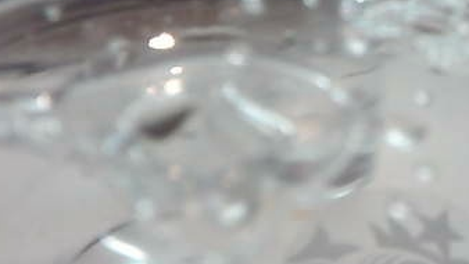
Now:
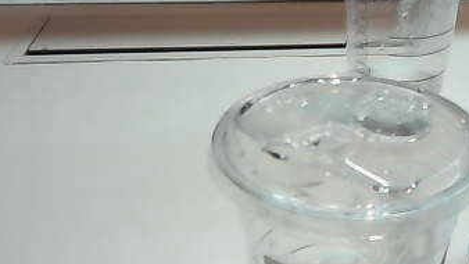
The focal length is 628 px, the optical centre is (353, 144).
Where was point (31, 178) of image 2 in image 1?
out of view
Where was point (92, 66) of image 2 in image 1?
out of view
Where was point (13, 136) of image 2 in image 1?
out of view
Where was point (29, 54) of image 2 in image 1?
out of view
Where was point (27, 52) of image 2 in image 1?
out of view
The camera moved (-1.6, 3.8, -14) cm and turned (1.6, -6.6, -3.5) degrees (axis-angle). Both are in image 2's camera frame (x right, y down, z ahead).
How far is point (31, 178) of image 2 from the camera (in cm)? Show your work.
Same point in image 1: out of view, so can't triangulate
Depth ≈ 40.7 cm
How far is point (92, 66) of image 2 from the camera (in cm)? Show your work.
Same point in image 1: out of view, so can't triangulate
Depth ≈ 55.7 cm
